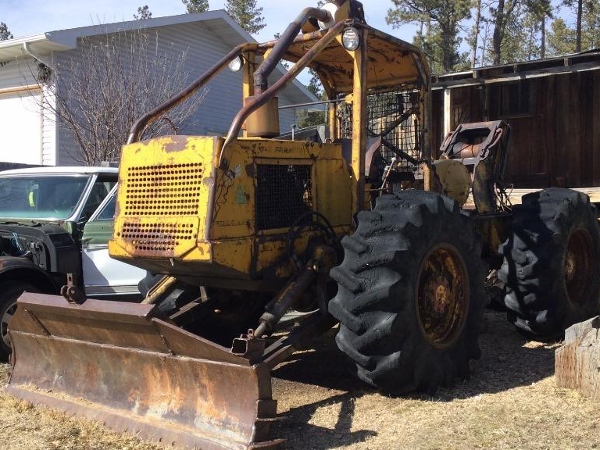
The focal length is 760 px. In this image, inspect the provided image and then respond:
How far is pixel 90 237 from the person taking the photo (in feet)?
24.1

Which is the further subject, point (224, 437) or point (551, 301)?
point (551, 301)

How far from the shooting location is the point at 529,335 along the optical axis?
6.89 m

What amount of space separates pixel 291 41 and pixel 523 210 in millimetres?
2913

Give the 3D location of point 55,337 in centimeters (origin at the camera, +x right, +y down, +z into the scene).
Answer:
(-176, 81, 544)

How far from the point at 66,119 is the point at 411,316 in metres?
10.9

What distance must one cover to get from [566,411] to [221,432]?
2218 millimetres

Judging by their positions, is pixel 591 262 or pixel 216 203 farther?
pixel 591 262

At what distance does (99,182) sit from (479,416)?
470 centimetres

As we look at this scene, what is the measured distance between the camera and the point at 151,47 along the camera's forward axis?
56.9 ft

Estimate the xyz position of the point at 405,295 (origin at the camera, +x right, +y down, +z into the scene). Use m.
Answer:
(0.69, 0.46, 4.94)

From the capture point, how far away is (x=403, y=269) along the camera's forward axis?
195 inches

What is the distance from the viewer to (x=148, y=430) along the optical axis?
4643mm

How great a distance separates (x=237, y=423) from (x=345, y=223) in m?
2.02

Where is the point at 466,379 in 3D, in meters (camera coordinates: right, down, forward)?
(1.24, 1.16, 5.64)

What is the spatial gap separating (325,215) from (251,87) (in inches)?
60.0

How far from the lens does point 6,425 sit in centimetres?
499

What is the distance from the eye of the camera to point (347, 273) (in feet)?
16.3

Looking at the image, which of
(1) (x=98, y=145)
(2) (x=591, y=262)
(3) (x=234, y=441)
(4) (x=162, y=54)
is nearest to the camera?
(3) (x=234, y=441)

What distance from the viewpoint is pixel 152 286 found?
624 cm

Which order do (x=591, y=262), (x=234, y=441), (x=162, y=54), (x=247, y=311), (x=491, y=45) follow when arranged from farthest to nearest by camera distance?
(x=491, y=45), (x=162, y=54), (x=591, y=262), (x=247, y=311), (x=234, y=441)

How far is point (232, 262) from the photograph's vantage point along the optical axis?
196 inches

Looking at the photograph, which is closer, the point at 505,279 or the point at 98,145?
the point at 505,279
